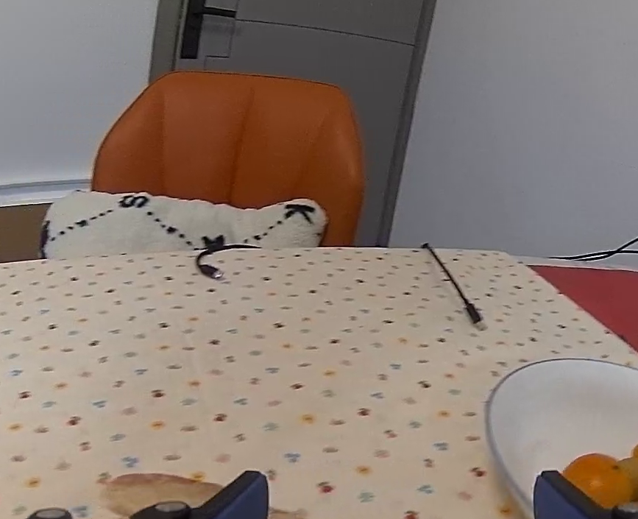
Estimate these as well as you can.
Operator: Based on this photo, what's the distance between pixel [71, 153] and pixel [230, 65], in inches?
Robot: approximately 21.9 inches
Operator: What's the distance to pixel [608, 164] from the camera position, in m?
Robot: approximately 1.060 meters
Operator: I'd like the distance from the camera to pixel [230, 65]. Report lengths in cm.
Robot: approximately 163.4 centimeters
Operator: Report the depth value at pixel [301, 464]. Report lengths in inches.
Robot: approximately 10.9 inches
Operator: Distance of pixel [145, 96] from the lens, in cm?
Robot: approximately 94.2 centimeters
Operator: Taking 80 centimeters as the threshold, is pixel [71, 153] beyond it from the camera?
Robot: yes
